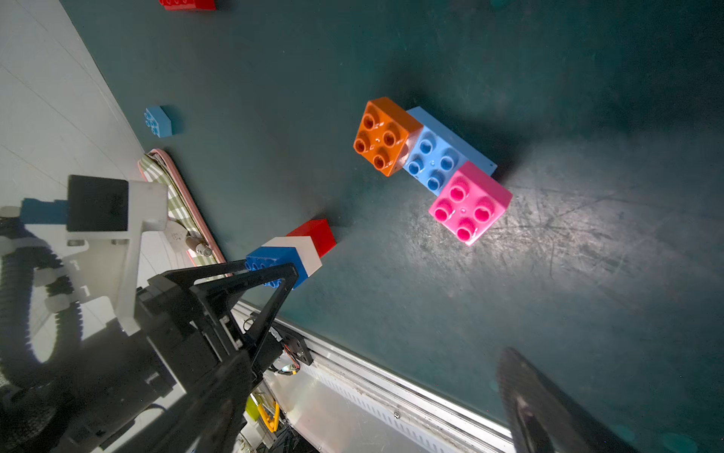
Q: Would it be a mistake to say the orange brick seen at x=385, y=140 is farther from the camera than the light blue brick seen at x=157, y=120?
A: yes
Q: Moving the orange brick seen at x=385, y=140 only sideways to close the gap with the light blue brick seen at x=157, y=120, does it go right or left?
A: left
Q: Should the camera swing left or right to bring the light blue brick seen at x=157, y=120 toward the centre of the view?
A: left
